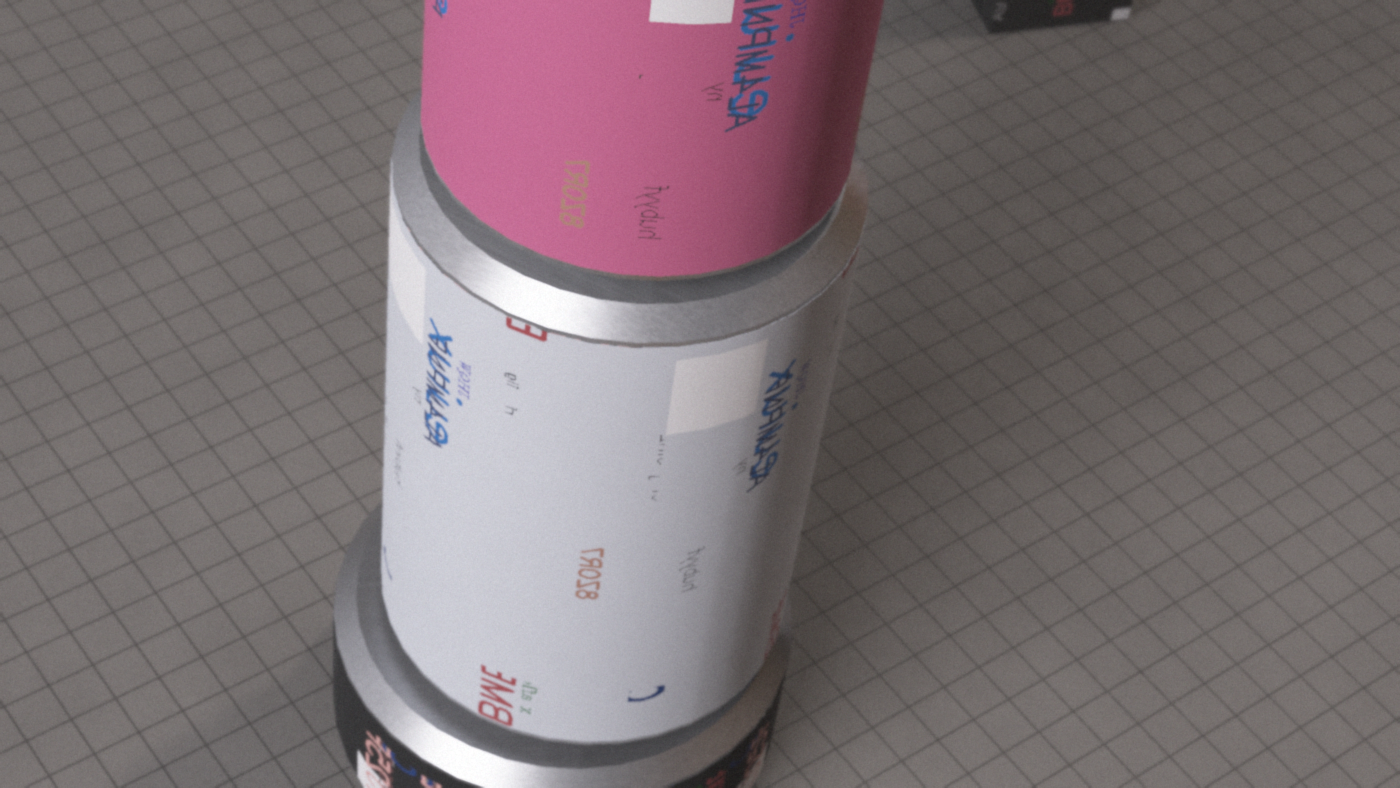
the point at x=318, y=709 depth beyond the point at x=821, y=156 (centimetres)	12.5
the can seen at x=596, y=464 depth (from camera) (centimetres)	40.1
farthest of the point at x=790, y=665 and the point at x=456, y=623	point at x=790, y=665
depth of the point at x=870, y=261 (centimetres)	60.1
the point at x=628, y=693 range from camera (centimetres)	44.6
the point at x=924, y=566 depth value (centimetres)	54.1
3D dist the can seen at x=596, y=464 to the point at x=628, y=693 (centimetres)	6.0
